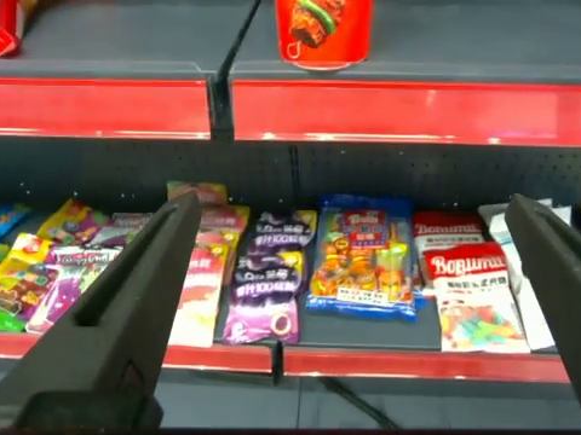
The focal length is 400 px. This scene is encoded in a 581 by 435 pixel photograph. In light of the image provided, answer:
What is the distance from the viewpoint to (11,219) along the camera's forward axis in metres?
0.777

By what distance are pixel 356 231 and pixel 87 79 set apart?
455mm

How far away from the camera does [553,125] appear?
0.830 feet

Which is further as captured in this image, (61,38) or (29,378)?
(61,38)

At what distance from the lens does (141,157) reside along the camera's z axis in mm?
733

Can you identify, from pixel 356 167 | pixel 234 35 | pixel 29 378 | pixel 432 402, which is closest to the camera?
pixel 29 378

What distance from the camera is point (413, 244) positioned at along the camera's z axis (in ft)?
2.130

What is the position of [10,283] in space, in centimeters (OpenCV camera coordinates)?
(-43.8, 10.4, 66.7)

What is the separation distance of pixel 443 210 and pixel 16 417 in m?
0.732

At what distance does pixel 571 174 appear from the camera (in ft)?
2.144

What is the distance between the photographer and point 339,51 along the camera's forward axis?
10.28 inches

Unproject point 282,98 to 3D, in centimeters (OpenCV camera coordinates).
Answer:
(-0.5, -8.0, 27.3)

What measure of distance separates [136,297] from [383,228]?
0.598m

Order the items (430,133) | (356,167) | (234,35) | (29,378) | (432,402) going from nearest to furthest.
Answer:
1. (29,378)
2. (430,133)
3. (234,35)
4. (356,167)
5. (432,402)

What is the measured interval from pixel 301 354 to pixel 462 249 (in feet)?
0.977

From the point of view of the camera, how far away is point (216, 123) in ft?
0.952

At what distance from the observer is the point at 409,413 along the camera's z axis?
2.776 ft

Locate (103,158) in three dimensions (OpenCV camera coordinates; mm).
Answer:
(-331, -104, 745)

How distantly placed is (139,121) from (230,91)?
0.229ft

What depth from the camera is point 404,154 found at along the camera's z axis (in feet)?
2.173

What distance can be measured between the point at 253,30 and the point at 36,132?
0.588ft

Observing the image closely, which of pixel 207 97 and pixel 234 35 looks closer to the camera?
pixel 207 97

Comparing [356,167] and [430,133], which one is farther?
[356,167]
